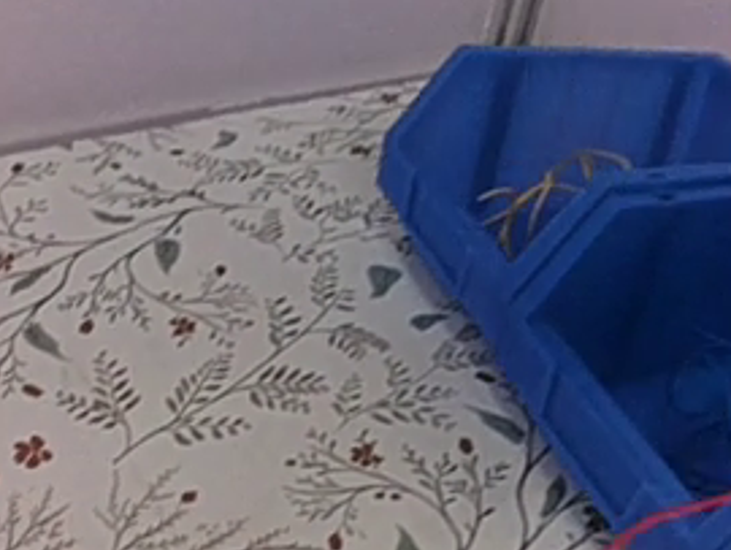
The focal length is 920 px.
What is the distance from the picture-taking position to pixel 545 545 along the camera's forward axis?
0.372 metres

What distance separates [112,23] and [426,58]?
30.1cm

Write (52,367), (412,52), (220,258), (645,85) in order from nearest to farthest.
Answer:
(52,367), (220,258), (645,85), (412,52)

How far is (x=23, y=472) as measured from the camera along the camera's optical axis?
0.358 m

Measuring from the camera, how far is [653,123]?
0.576 m

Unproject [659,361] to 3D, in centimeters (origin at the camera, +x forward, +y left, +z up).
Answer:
(46.3, -15.1, -4.7)

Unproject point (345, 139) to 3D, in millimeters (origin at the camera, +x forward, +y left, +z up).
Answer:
(631, 14, 93)

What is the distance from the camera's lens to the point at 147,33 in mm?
597

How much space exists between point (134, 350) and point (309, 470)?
10.4 centimetres

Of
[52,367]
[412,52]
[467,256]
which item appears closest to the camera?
[52,367]

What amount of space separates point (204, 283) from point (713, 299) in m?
0.264

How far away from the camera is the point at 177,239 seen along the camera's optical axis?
1.660ft

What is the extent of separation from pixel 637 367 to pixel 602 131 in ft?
0.571

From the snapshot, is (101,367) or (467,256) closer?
(101,367)

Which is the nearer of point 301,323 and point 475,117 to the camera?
point 301,323

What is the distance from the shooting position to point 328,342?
45.8 centimetres

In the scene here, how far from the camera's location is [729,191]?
1.372ft

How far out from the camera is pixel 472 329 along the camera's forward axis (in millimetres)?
483

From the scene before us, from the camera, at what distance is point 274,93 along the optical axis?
0.695 metres

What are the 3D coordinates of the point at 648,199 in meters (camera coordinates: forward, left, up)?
(0.397, -0.126, 0.033)

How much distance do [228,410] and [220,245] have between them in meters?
0.125

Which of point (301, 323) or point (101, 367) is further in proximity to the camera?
point (301, 323)

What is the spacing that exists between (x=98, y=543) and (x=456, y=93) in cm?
30.5
